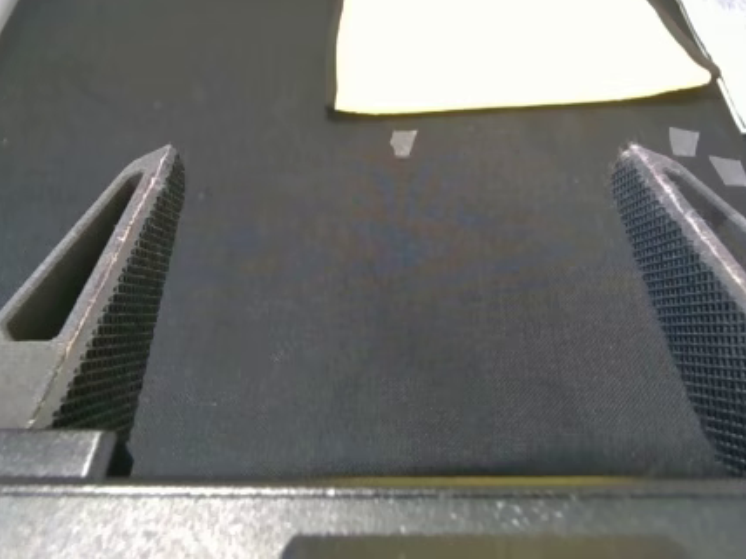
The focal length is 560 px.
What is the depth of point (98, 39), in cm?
55.2
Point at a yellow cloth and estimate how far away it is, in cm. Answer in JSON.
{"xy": [501, 20], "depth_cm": 52.0}
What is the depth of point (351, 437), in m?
0.294
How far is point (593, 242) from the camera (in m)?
0.374
